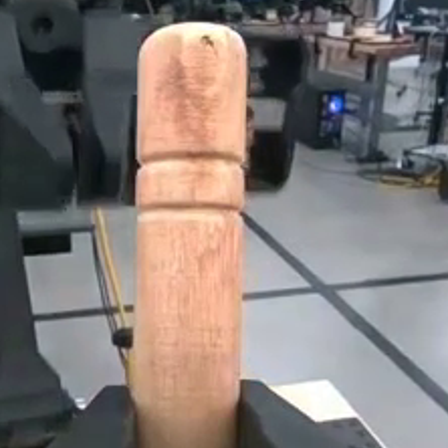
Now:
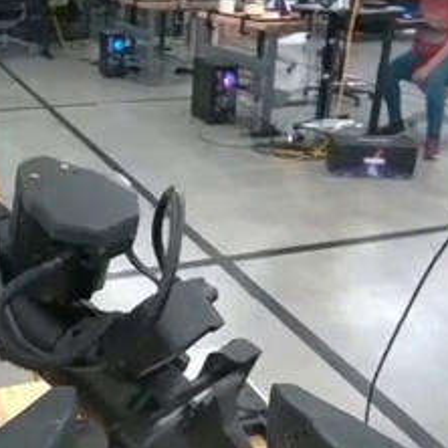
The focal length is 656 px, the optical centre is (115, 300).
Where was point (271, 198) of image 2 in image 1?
[377, 226]
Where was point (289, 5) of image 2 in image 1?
[402, 27]
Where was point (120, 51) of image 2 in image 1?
hidden
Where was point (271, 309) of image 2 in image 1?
[376, 343]
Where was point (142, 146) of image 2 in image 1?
hidden
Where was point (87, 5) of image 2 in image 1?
hidden
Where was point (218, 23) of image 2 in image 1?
[326, 46]
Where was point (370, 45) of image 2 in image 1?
out of view
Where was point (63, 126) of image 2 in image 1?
hidden
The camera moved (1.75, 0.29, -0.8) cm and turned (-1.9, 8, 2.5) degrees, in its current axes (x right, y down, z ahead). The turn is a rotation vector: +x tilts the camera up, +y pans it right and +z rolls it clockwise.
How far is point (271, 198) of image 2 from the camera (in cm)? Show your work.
In image 1: (377, 226)
Lens distortion: small
Without the rotation = (377, 226) rotated by (1.9, -8, -2.5) degrees = (273, 199)
Parallax in x = 273 − 271 = 2 px, too small to triangulate
Estimated depth ≈ 398.9 cm
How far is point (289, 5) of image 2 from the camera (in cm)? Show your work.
In image 1: (402, 27)
Lens distortion: small
Without the rotation = (402, 27) rotated by (1.9, -8, -2.5) degrees = (290, 5)
Parallax in x = 290 − 289 = 1 px, too small to triangulate
Estimated depth ≈ 495.3 cm
